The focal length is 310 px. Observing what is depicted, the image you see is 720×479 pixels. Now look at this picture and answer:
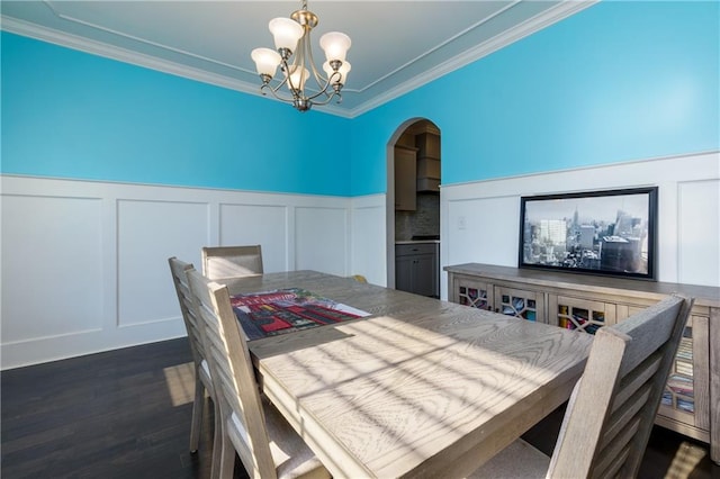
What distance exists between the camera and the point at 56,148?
2.54 metres

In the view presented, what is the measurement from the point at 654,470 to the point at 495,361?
4.15 feet

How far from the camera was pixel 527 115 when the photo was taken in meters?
2.46

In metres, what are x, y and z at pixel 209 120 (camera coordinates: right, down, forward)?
(-1.55, -1.22, 3.20)

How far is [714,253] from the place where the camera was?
1.65 m

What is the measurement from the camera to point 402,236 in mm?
4891

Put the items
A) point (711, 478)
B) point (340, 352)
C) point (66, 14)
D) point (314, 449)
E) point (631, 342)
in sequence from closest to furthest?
point (631, 342), point (314, 449), point (340, 352), point (711, 478), point (66, 14)

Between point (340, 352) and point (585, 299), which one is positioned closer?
point (340, 352)

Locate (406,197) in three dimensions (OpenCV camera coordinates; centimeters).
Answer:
(70, -63, 462)

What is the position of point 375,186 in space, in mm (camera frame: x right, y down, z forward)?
(190, -667, 3869)

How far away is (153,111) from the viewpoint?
2.91 m

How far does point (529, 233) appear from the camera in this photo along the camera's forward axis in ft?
7.79

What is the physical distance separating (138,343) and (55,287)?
0.80 metres

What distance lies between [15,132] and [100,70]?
816mm

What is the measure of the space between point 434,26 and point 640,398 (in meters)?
2.68

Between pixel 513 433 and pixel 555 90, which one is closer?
pixel 513 433

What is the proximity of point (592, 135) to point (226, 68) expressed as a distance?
10.5 feet

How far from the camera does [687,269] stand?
1727 millimetres

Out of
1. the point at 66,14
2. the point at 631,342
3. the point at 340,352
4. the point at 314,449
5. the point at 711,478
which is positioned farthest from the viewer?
the point at 66,14

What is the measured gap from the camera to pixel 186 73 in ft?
9.99

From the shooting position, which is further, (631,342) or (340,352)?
(340,352)

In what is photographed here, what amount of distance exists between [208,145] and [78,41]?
120 cm

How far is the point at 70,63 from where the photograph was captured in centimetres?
258
